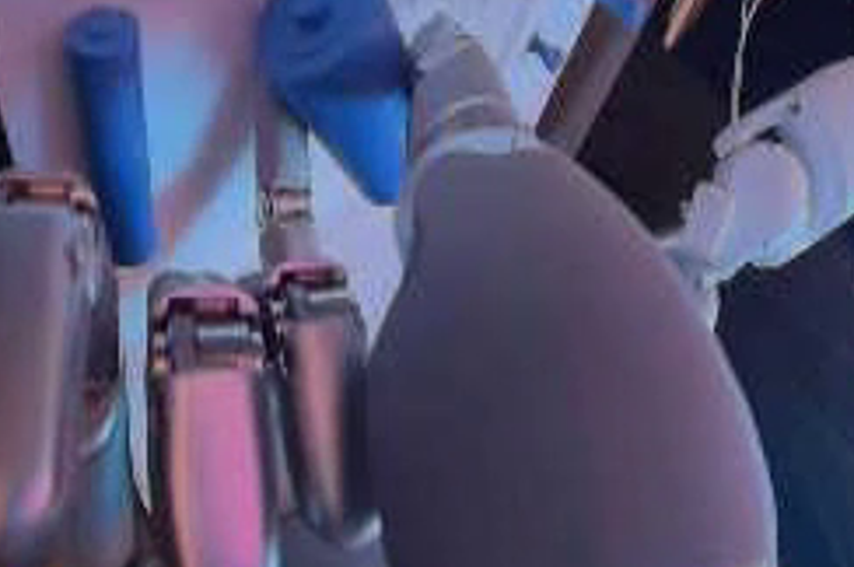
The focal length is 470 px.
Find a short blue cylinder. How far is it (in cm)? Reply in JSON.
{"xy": [103, 43], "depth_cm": 7.4}
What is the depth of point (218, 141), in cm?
12.8
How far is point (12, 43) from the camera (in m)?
0.070
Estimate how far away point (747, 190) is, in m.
0.328
